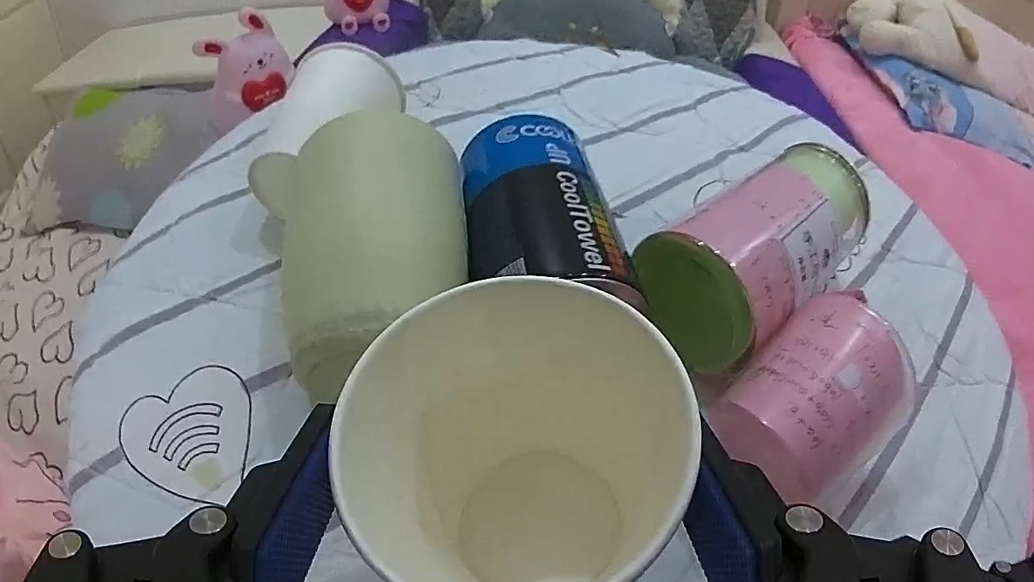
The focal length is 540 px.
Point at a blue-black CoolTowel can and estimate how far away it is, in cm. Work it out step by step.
Position in the image: (548, 204)
Edges: (467, 223), (610, 210)
Apparent size = √((610 - 467)² + (223 - 210)²) = 144 px
Real size ≈ 5.7 cm
Depth = focal length · real size / apparent size = 540 · 5.7 / 144 = 21.4 cm
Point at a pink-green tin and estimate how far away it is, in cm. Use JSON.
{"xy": [758, 256], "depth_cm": 18.3}
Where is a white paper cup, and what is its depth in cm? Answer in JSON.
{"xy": [513, 447], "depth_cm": 13.9}
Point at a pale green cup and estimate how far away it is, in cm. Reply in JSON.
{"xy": [374, 230], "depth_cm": 17.9}
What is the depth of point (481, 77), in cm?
38.9
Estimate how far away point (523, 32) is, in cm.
82.6
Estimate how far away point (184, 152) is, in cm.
81.6
